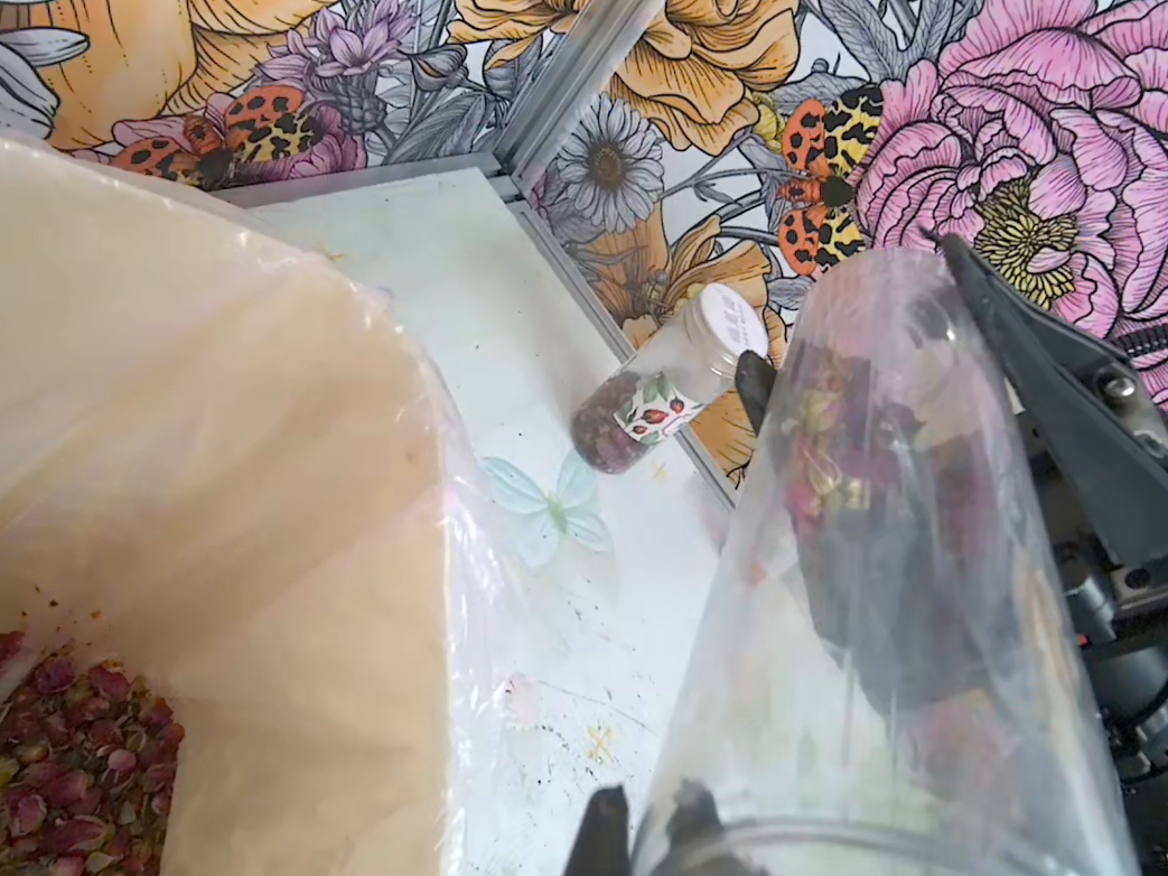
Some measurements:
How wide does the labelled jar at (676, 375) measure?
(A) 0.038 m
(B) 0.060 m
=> B
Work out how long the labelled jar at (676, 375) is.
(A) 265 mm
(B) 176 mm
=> B
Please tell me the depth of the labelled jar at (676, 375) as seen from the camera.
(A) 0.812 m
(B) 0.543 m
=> B
